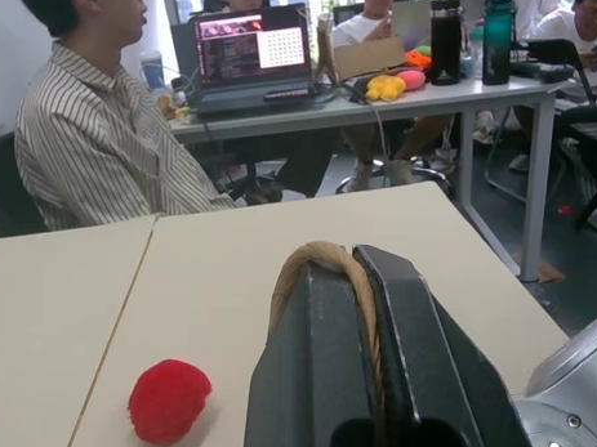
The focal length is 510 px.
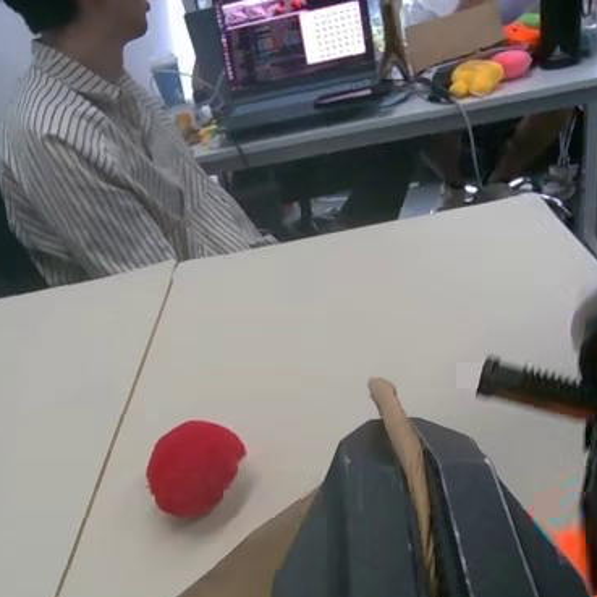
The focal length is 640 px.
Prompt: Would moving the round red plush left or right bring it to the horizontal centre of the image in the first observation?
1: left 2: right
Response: 2

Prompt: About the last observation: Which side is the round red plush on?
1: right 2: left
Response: 2

